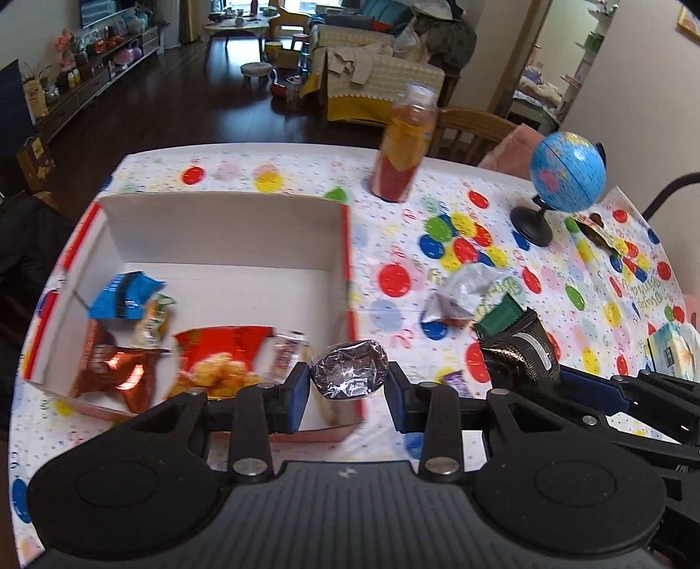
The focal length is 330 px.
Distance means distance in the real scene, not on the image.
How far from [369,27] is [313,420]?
2879 millimetres

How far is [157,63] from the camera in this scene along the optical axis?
257.6 centimetres

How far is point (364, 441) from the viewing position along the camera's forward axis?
0.945 ft

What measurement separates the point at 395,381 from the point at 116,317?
0.291 m

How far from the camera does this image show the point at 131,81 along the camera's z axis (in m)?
2.239

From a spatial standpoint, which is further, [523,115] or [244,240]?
[523,115]

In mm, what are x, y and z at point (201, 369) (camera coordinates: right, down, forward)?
(-116, 63, 240)

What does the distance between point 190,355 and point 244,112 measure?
2.278 metres

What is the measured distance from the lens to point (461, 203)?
52.5 centimetres

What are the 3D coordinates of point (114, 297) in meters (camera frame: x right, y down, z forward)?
(-0.236, 0.006, 0.272)

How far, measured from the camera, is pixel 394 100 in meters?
1.695

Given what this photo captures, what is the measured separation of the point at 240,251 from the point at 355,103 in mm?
1729

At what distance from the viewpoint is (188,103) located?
202.5 centimetres

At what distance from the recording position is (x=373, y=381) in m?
0.132

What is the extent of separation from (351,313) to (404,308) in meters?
0.148

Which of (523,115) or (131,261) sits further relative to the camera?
(523,115)

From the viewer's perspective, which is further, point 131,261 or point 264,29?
point 264,29

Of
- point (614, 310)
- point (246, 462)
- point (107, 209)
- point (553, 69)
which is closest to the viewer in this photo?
point (246, 462)

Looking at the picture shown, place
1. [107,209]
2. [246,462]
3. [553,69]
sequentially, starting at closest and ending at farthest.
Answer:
[246,462] < [107,209] < [553,69]

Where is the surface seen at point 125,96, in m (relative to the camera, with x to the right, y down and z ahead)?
(-1.968, -1.736, 2.034)

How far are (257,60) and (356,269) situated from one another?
3.359m

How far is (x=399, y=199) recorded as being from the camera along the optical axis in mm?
484

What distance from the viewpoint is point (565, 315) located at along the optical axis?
1.391 feet
